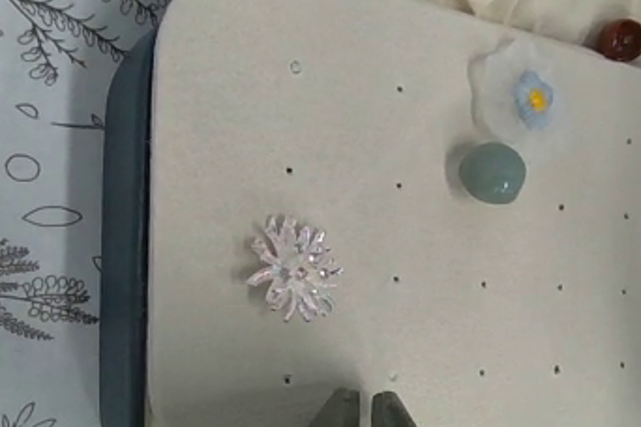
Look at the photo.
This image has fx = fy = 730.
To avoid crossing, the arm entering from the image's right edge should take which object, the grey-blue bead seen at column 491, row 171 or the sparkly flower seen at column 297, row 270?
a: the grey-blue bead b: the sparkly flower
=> a
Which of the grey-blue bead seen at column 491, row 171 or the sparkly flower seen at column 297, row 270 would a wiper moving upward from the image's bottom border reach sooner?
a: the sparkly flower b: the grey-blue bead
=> a
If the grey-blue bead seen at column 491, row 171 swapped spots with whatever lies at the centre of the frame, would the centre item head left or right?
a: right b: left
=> a
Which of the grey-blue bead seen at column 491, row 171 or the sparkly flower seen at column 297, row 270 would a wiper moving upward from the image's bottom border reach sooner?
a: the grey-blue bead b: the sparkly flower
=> b
